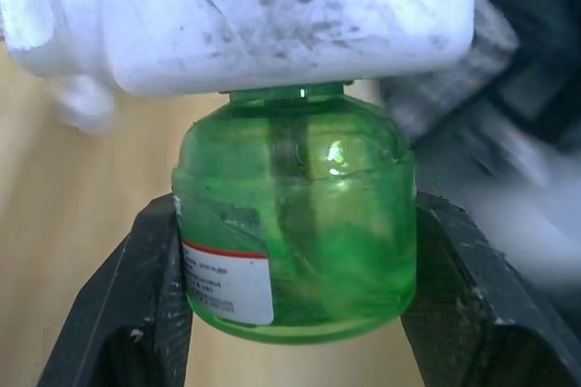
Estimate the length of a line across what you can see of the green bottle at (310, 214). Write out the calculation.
Real span ≈ 3.8 cm
Endpoints: (178, 226), (415, 205)
Apparent span = √((415 - 178)² + (226 - 205)²) = 238 px
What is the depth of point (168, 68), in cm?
6.1
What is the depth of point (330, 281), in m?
0.064
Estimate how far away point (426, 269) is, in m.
0.072
